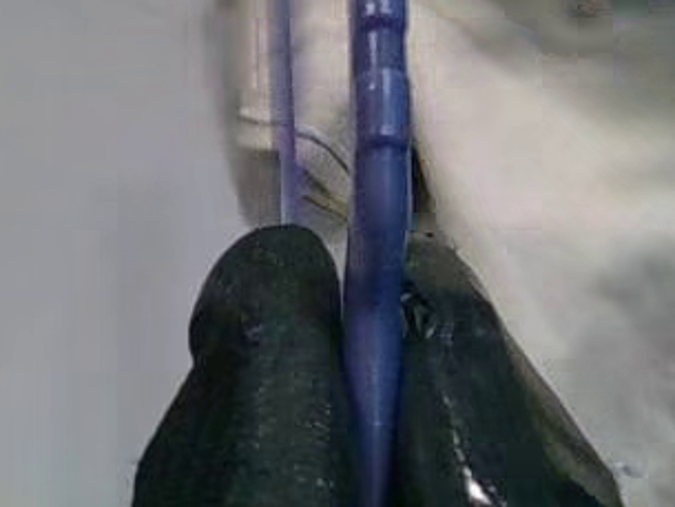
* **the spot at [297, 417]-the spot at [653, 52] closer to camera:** the spot at [297, 417]
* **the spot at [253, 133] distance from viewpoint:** 42 cm
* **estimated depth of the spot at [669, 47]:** 32 cm
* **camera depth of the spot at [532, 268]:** 27 cm
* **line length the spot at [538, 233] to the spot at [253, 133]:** 18 cm
